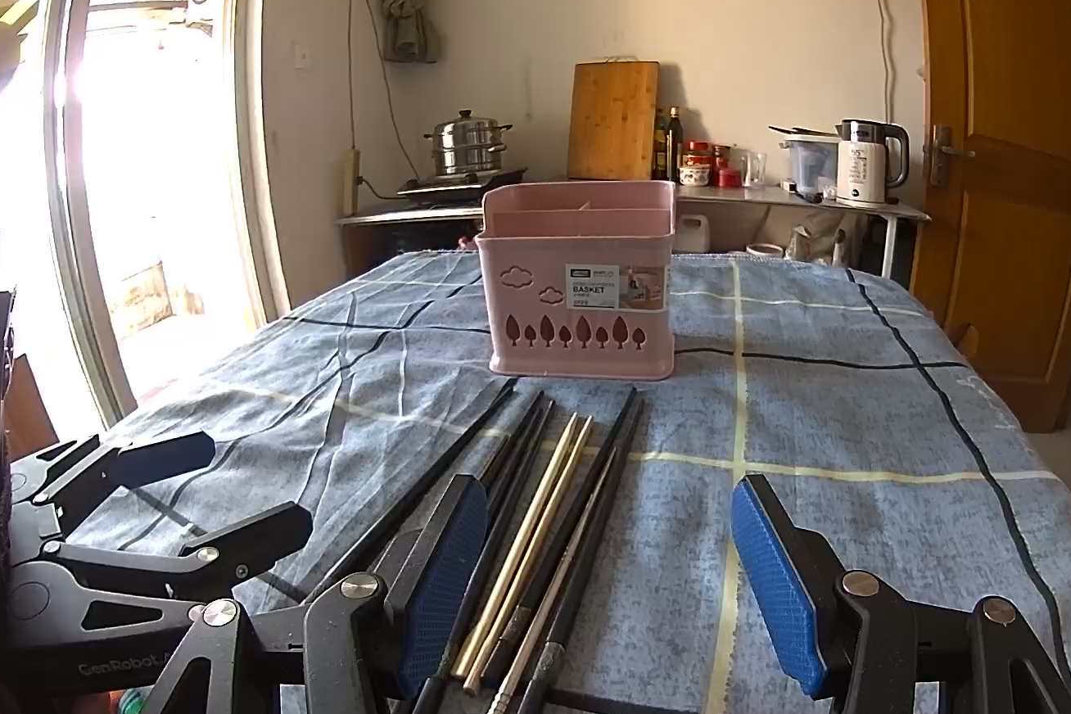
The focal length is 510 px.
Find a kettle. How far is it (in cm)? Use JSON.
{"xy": [865, 180], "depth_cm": 114.9}
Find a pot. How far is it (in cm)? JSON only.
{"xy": [469, 143], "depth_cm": 150.3}
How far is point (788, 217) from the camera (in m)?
1.648
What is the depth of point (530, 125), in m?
1.753
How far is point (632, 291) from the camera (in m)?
0.362
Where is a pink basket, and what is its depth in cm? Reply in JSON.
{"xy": [574, 258], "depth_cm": 35.6}
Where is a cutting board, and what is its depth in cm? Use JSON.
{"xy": [615, 95], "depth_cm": 159.3}
